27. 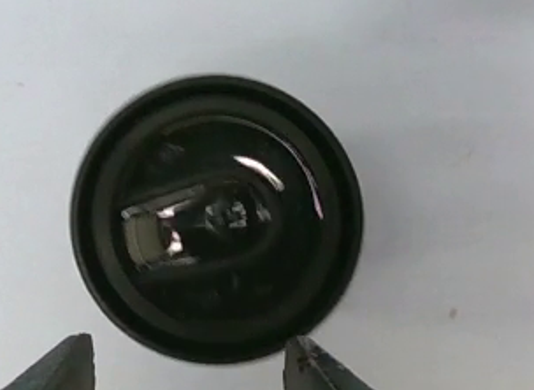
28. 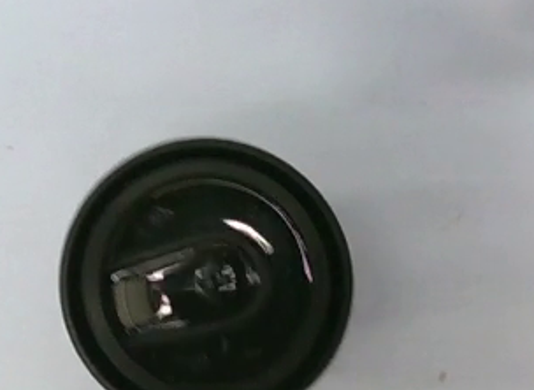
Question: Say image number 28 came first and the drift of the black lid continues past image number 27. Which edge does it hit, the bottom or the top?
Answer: the top

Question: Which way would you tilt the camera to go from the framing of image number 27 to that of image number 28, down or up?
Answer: up

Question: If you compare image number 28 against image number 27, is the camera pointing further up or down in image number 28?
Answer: up

